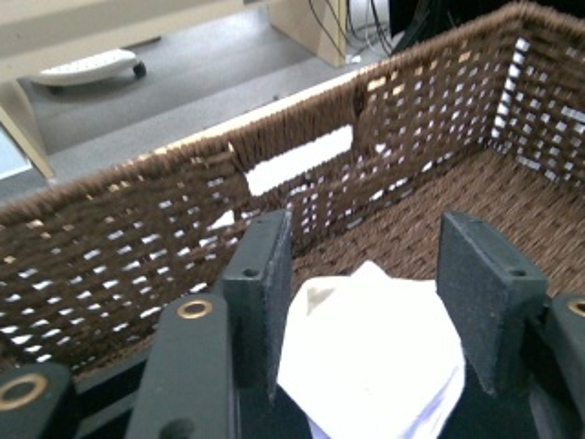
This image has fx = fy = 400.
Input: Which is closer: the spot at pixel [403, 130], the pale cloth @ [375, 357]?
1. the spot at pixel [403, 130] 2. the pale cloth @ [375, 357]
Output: 2. the pale cloth @ [375, 357]
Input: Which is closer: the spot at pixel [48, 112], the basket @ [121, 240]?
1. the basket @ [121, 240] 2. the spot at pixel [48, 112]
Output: 1. the basket @ [121, 240]
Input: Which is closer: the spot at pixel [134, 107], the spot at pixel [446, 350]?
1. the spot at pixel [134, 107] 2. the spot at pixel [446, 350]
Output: 2. the spot at pixel [446, 350]
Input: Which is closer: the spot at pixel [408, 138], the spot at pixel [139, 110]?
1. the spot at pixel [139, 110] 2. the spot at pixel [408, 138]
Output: 2. the spot at pixel [408, 138]
